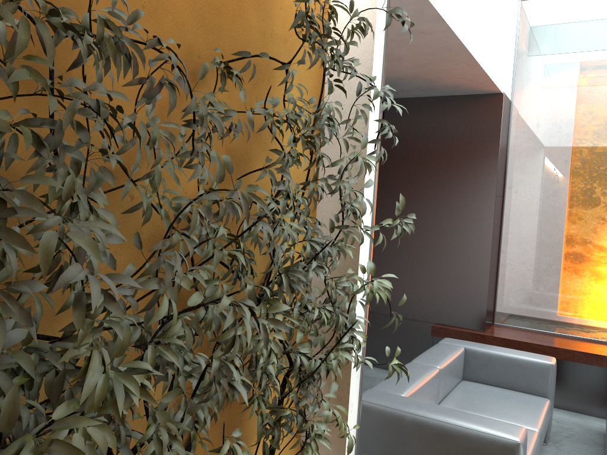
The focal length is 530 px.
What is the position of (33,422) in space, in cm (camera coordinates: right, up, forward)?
(-54, -39, 105)

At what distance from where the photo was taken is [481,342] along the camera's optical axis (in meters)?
5.22

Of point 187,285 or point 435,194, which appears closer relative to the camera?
point 187,285

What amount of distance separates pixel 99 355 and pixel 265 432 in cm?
113

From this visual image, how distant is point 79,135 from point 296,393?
1.31m

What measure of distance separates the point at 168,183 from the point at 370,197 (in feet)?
3.71

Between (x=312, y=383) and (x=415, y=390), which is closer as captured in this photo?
(x=312, y=383)

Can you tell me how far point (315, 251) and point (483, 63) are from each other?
10.2ft

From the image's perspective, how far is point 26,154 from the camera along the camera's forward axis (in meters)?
1.31

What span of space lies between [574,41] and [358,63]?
4096 mm

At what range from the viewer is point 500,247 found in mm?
5657

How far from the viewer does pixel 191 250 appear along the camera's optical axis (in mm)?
1149

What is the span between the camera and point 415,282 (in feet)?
18.5

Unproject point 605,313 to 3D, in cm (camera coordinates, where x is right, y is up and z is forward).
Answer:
(297, -85, 518)

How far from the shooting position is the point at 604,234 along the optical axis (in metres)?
5.18

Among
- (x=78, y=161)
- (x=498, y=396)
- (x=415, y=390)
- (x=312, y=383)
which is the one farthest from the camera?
(x=498, y=396)

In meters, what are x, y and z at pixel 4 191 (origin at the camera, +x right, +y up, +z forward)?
(-0.57, 0.07, 1.00)

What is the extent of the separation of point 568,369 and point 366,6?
4.04 meters

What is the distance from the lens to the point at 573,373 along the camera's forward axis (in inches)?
193

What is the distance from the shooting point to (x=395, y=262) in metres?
5.77

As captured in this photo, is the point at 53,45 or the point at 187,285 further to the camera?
the point at 187,285

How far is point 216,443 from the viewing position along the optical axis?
6.78 feet

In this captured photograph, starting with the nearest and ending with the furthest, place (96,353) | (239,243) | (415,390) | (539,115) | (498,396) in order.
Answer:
(96,353), (239,243), (415,390), (498,396), (539,115)
